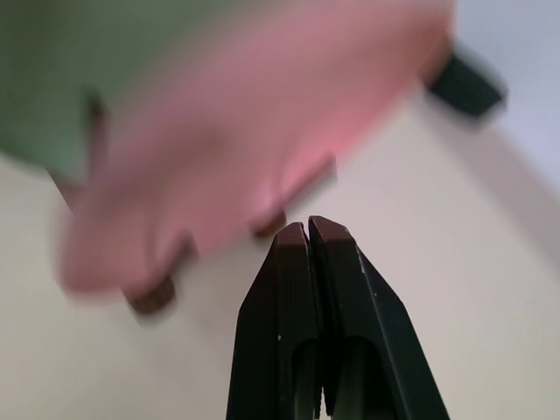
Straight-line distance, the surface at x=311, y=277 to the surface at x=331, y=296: 10 millimeters.
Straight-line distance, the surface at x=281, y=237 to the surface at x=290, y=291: 17 millimeters.
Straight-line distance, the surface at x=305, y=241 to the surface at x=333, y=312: 22 millimeters.
